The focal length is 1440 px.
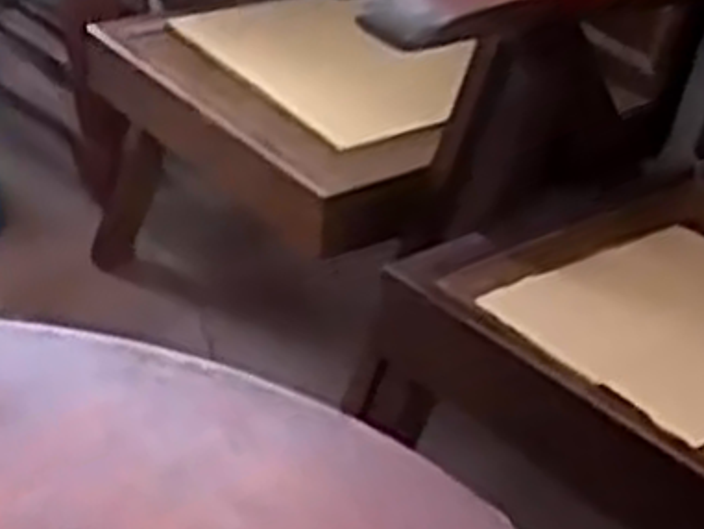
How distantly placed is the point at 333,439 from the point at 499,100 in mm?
565

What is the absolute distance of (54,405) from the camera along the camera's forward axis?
2.398 ft

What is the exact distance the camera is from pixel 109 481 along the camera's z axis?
67.6 cm

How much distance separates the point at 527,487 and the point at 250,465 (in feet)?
1.547

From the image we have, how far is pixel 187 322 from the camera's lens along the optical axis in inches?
61.92

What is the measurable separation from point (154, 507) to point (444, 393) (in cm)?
52.3

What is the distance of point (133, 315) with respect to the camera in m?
1.604

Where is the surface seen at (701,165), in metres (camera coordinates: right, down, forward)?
(0.342, -0.097, 1.406)

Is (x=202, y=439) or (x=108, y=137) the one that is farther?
(x=108, y=137)

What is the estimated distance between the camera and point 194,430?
2.324 ft

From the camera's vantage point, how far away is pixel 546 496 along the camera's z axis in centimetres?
109.9

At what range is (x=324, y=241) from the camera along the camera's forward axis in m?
1.285

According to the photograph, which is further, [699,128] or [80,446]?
[699,128]

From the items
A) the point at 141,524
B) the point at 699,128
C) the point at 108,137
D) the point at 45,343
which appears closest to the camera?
the point at 141,524

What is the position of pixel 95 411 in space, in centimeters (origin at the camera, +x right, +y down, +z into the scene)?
(-12.8, 7.4, 72.3)

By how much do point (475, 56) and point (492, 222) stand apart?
148 mm

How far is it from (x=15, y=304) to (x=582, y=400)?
80.3 cm

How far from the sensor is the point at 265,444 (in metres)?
0.708

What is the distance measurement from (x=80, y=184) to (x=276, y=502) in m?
1.164

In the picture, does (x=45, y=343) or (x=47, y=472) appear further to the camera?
(x=45, y=343)

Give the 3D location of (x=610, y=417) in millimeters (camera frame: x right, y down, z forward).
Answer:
(187, 111, 1038)

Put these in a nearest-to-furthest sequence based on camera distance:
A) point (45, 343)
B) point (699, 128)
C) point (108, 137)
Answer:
point (45, 343)
point (699, 128)
point (108, 137)

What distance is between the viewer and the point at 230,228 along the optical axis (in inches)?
69.18
